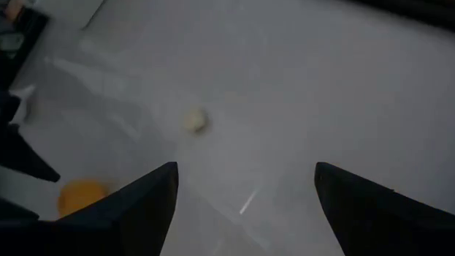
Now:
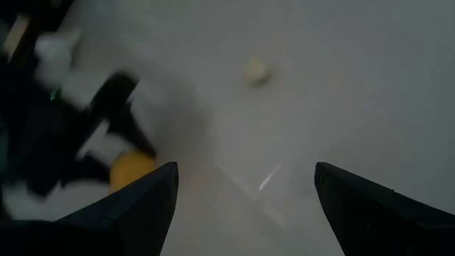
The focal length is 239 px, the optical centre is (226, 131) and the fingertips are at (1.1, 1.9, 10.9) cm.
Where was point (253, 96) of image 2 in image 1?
[195, 143]
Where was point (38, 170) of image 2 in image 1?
out of view
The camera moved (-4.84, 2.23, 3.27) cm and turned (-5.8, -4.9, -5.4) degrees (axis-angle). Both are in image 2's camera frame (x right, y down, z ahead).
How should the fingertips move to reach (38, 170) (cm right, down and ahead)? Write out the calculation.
Same point in image 1: out of view, so can't triangulate
Estimated depth ~ 22.2 cm
Right of the camera ~ -17.8 cm
Down from the camera ~ 3.7 cm
Offset = (right, down, depth) - fingertips = (-17.8, 3.7, 22.2) - (1.1, 1.9, 10.9) = (-18.9, 1.8, 11.3) cm
Between the fingers? no
